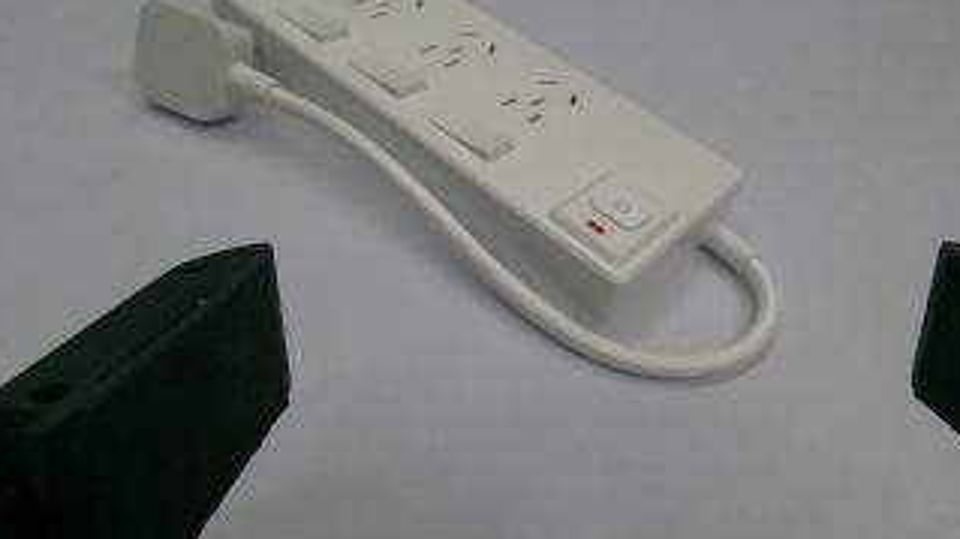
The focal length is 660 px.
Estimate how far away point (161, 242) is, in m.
0.199
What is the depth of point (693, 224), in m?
0.220
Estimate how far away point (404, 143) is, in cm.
22.6
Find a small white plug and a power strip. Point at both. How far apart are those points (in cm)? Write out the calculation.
Small white plug: at (191, 46), depth ≈ 22.5 cm
Power strip: at (585, 191), depth ≈ 21.4 cm
Offset in the image plane ≈ 14.6 cm
Depth offset = 22.5 - 21.4 = 1.1 cm
Total distance = √(offset in the image plane² + depth offset²) = √(14.6² + 1.1²) = 14.6 cm
